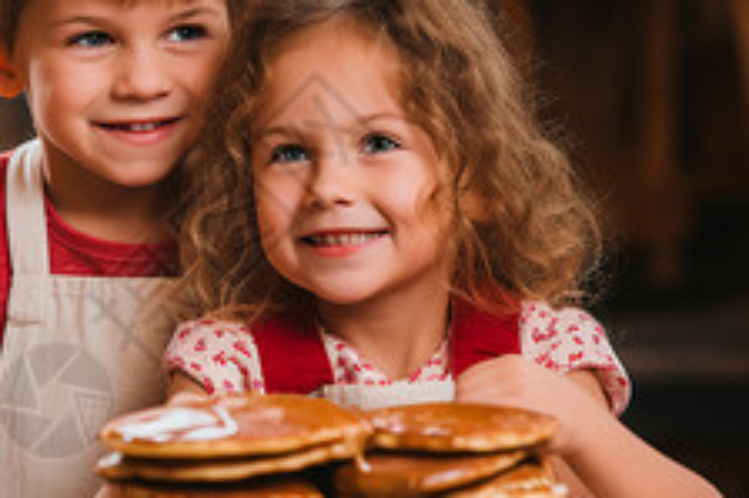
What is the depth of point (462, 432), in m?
1.170
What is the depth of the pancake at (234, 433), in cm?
115.0
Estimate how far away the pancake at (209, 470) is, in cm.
112.5
